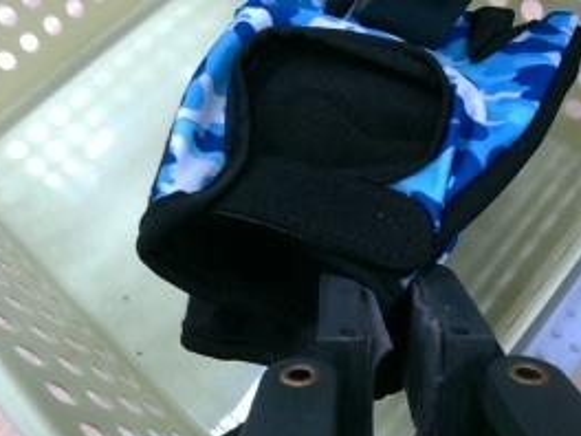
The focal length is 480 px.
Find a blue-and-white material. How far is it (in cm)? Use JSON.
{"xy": [498, 84], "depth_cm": 9.7}
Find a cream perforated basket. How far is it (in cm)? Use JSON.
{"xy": [31, 84], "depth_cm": 25.4}
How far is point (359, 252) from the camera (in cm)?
8.1
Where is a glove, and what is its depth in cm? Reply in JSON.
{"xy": [353, 137], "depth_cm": 9.6}
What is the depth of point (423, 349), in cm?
8.2
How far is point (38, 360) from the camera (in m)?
0.130
